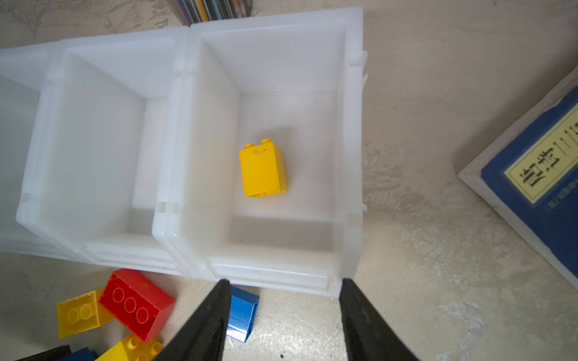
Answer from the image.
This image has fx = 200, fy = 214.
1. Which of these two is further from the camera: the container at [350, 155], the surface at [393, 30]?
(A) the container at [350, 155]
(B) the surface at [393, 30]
(B)
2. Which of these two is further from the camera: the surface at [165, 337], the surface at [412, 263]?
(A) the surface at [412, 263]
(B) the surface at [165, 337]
(B)
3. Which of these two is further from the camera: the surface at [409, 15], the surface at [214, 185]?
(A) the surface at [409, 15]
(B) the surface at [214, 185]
(A)
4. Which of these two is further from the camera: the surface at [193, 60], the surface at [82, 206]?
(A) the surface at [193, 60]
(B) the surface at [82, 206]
(B)
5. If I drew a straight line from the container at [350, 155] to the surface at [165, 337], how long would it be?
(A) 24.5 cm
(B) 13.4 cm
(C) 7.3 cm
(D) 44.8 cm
(A)
